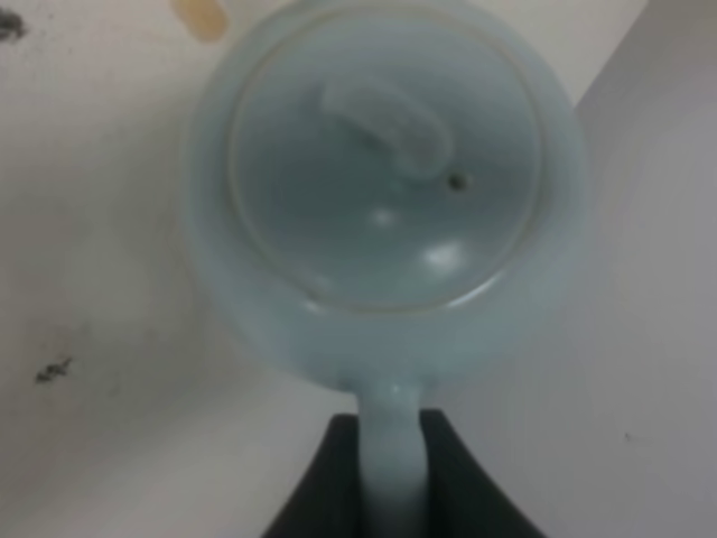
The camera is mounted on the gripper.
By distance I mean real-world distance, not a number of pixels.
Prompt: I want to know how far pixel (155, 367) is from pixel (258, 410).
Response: 7.1 cm

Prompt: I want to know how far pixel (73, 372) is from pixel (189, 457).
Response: 8.4 cm

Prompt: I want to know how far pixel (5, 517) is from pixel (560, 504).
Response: 27.3 cm

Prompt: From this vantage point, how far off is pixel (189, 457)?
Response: 29.7 cm

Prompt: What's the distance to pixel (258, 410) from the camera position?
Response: 31.4 cm

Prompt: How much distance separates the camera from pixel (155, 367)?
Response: 25.6 cm

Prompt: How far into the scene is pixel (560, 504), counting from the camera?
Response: 37.6 cm

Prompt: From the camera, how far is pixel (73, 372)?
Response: 23.1 cm

